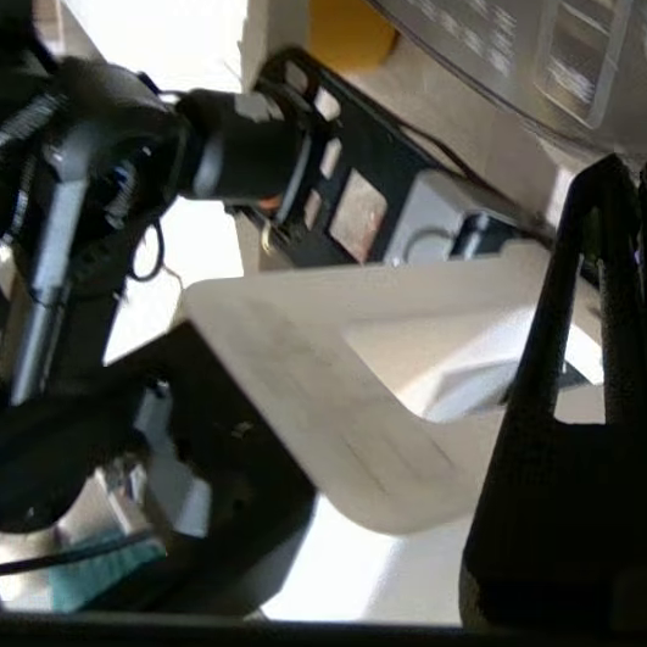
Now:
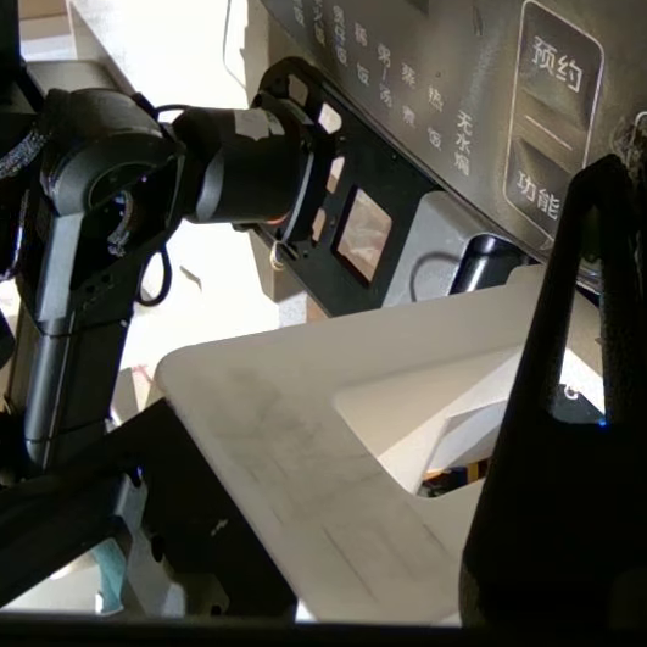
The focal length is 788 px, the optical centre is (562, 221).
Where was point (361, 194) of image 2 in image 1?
[356, 176]
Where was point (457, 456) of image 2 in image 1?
[458, 411]
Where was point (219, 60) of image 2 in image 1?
[214, 55]
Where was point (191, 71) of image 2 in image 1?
[186, 66]
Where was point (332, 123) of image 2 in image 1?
[329, 110]
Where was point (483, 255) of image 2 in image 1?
[477, 231]
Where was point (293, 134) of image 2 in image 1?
[291, 118]
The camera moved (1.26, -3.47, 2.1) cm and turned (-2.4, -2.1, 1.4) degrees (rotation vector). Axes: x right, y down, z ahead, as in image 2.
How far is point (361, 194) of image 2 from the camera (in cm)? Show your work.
Match in image 1: (356, 176)
Lens distortion: small
Corrected for the turn = (356, 176) rotated by (2.4, 2.1, -1.4) degrees = (385, 148)
Shift in y = 148 - 194 = -46 px
Pixels from centre = 148 - 221 = -73 px
Depth = (focal length * move down - pixels from centre * move ahead) / shift = (788 * (-3.47) - (-73) * 2.1) / (-46) = (-2734.36 - (-153.3)) / (-46) = -2581.06 / (-46) = 56.1 cm
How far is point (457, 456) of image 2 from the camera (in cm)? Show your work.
Match in image 1: (458, 411)
Lens distortion: small
Corrected for the turn = (458, 411) rotated by (2.4, 2.1, -1.4) degrees = (492, 378)
Shift in y = 378 - 456 = -78 px
Pixels from centre = 378 - 221 = 157 px
Depth = (focal length * move down - pixels from centre * move ahead) / shift = (788 * (-3.47) - 157 * 2.1) / (-78) = (-2734.36 - 329.7) / (-78) = -3064.06 / (-78) = 39.3 cm
